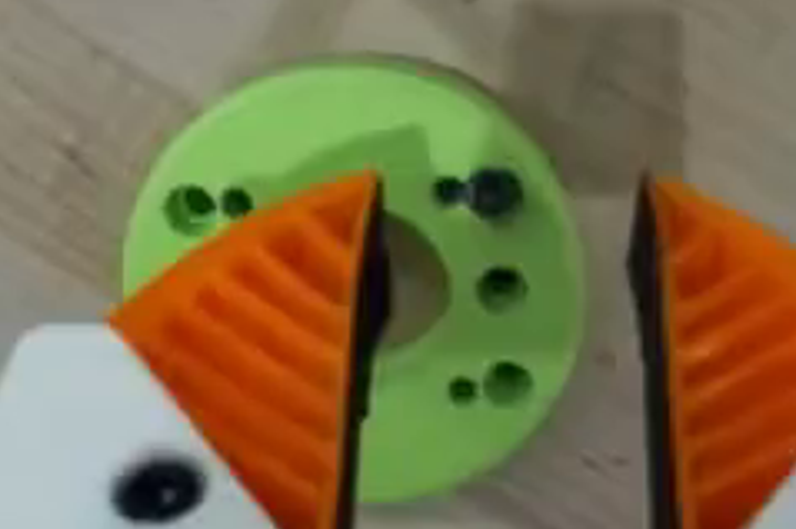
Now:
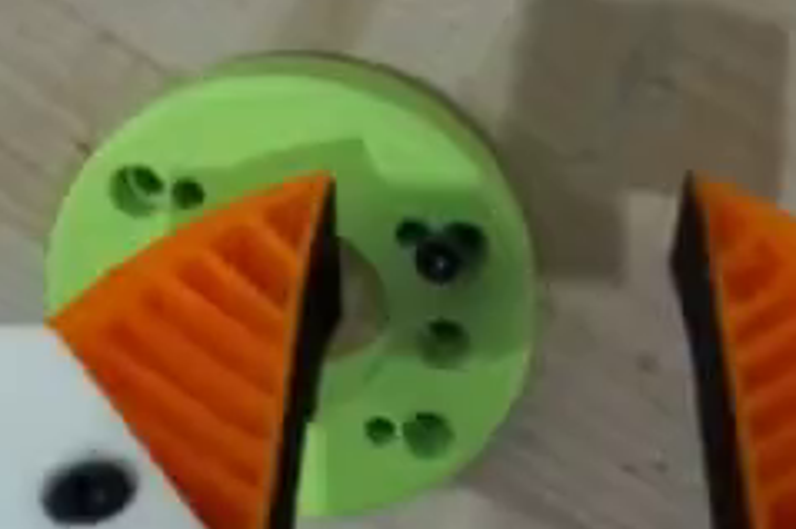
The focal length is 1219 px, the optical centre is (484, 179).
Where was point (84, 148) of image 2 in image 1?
[74, 155]
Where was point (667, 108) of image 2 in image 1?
[616, 111]
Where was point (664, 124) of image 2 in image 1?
[614, 126]
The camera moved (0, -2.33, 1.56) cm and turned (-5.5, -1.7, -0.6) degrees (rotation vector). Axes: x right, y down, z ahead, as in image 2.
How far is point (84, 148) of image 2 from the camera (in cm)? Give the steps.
In image 1: (74, 155)
Lens distortion: small
Corrected for the turn = (74, 155) rotated by (5.5, 1.7, 0.6) degrees = (112, 34)
Parallax in y = 34 - 148 = -114 px
Pixels from centre = 34 - 179 = -145 px
Depth = (focal length * move down - pixels from centre * move ahead) / parallax = (1219 * (-2.33) - (-145) * 1.56) / (-114) = (-2840.27 - (-226.2)) / (-114) = -2614.07 / (-114) = 22.9 cm
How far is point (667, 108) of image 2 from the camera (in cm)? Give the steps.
In image 1: (616, 111)
Lens distortion: small
Corrected for the turn = (616, 111) rotated by (5.5, 1.7, 0.6) degrees = (656, -6)
Parallax in y = -6 - 108 = -114 px
Pixels from centre = -6 - 179 = -185 px
Depth = (focal length * move down - pixels from centre * move ahead) / parallax = (1219 * (-2.33) - (-185) * 1.56) / (-114) = (-2840.27 - (-288.6)) / (-114) = -2551.67 / (-114) = 22.4 cm
